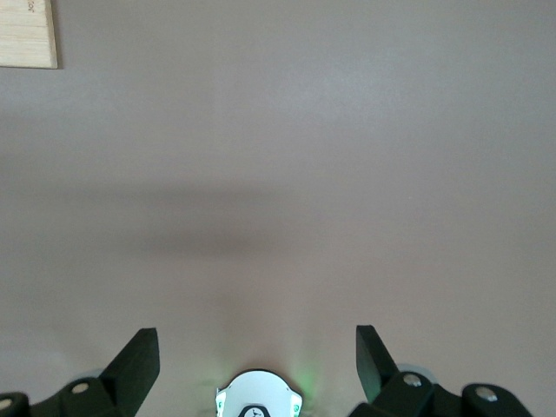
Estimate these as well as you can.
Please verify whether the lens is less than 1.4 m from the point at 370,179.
yes

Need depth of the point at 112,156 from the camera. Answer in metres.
Estimated at 0.621 m.

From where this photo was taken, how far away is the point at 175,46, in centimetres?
Close to 57.4 cm.

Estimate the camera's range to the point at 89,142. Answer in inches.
Estimated at 24.3 in.

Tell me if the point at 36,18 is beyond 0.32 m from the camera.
yes

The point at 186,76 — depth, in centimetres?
That's 58.5 cm.

